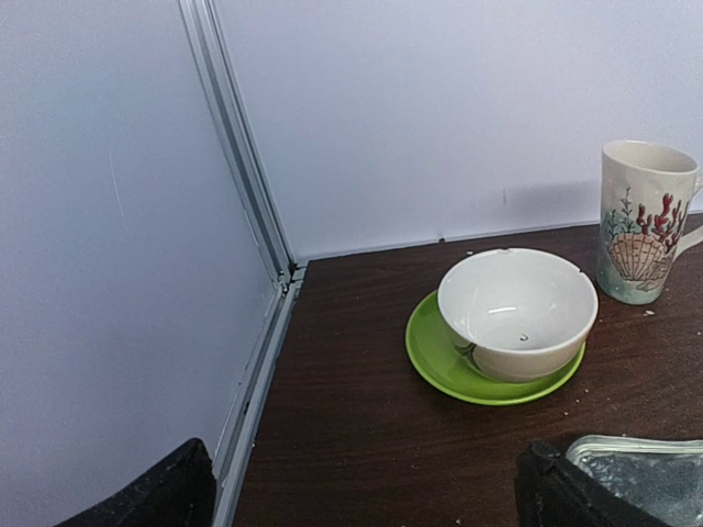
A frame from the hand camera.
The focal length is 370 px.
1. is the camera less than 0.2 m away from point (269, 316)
Nope
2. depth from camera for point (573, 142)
39.4 cm
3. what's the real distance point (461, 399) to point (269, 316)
26.6 cm
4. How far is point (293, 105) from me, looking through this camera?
40.9 cm
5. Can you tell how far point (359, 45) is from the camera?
36.5 cm
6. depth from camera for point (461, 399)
26.2 cm
